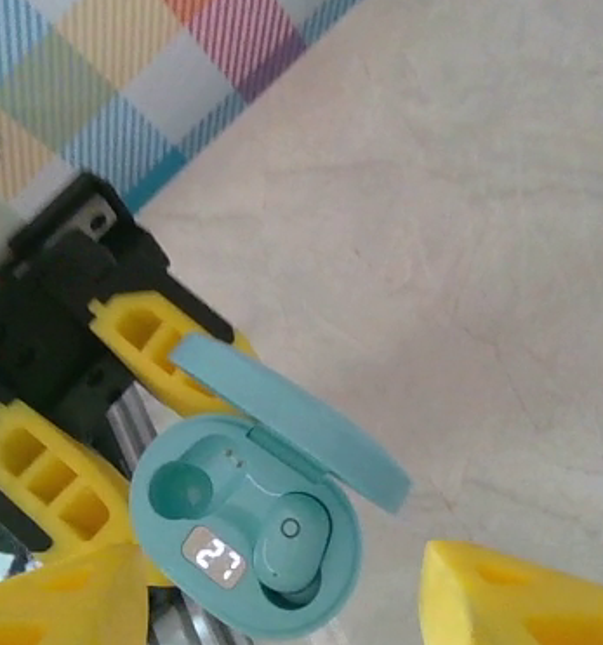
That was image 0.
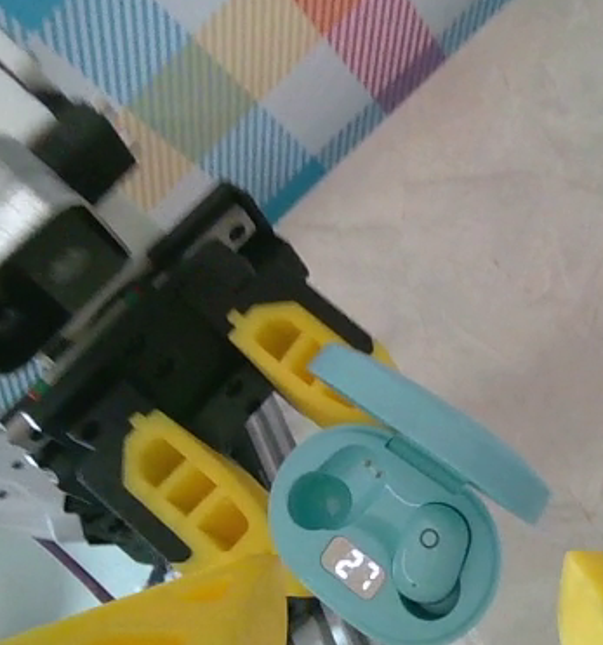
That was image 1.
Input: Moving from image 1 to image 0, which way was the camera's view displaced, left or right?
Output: right
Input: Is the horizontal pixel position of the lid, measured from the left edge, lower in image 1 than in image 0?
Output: no
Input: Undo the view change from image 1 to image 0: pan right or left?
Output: left
